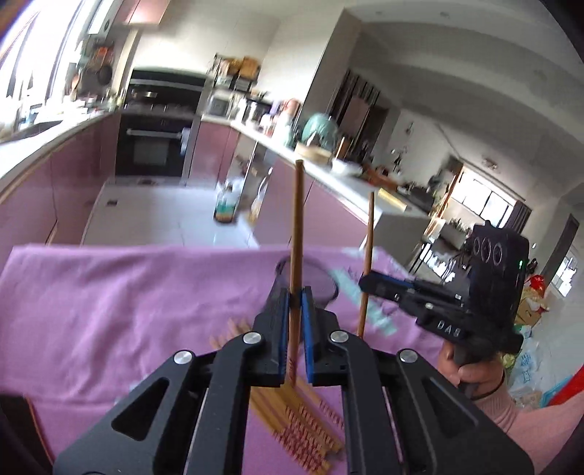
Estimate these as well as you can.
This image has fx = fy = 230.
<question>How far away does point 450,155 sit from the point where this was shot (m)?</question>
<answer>4.57</answer>
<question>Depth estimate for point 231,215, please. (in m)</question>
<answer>1.85</answer>
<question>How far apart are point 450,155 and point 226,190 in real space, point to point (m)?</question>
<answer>5.74</answer>
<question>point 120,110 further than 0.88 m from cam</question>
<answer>Yes</answer>
